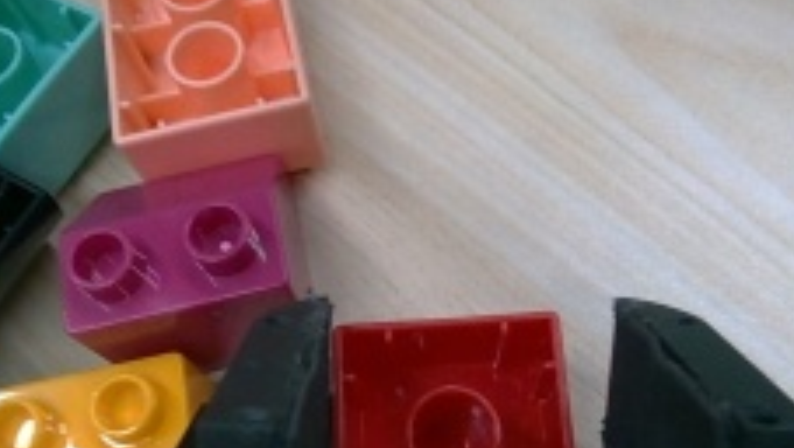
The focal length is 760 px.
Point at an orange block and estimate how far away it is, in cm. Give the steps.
Position in the image: (211, 99)
Endpoints: (109, 64), (290, 25)
Size in the image = √((290 - 109)² + (64 - 25)²) = 185 px
True size ≈ 3.1 cm
Depth = focal length · true size / size in the image = 760 · 3.1 / 185 = 12.7 cm
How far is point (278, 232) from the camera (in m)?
0.108
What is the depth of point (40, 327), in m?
0.136
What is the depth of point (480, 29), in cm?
15.3
